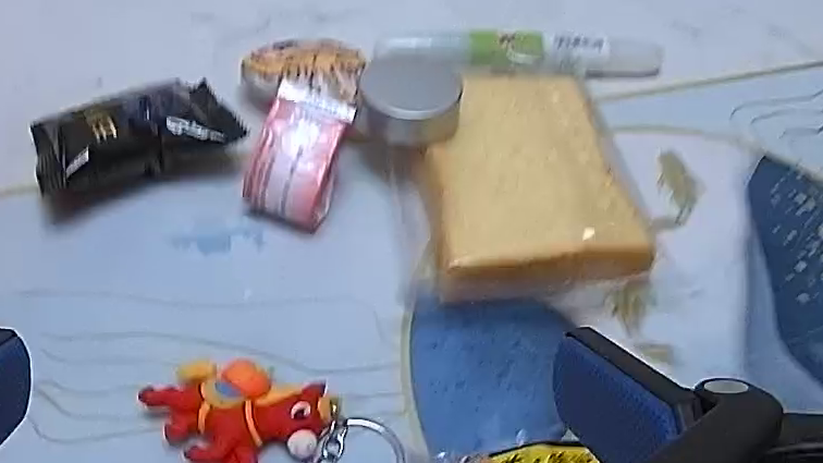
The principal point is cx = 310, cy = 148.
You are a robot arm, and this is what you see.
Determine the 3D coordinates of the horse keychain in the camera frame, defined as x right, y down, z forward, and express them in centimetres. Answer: (-1.8, 7.8, 23.2)
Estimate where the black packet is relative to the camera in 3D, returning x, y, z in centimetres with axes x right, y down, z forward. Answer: (-6.1, -0.1, 30.4)
